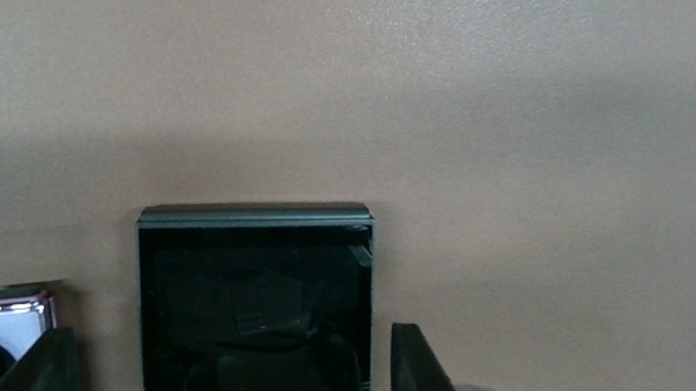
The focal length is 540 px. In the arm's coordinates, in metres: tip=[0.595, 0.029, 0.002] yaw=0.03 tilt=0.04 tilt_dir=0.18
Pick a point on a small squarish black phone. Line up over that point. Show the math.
Small squarish black phone: pixel (256, 328)
Going straight down, the gripper lands at: (236, 335)
Offset right in the picture: about 0.006 m
Offset up in the picture: about 0.003 m
Picture right, in the arm's axes = (cos(yaw), sin(yaw)) = (cos(0.03), sin(0.03)) = (1.000, 0.030)
Picture up, in the arm's axes = (-sin(yaw), cos(yaw)) = (-0.030, 1.000)
Move = offset right * picture right + offset up * picture up = 0.006 * (1.000, 0.030) + 0.003 * (-0.030, 1.000) = (0.006, 0.003) m
Target = tip + move = (0.595, 0.029) + (0.006, 0.003) = (0.601, 0.032) m
Distance to move = sqrt(0.006^2 + 0.003^2) = 0.007 m
Already lined up (within 0.02 m)? 0.007 < 0.02, so yes
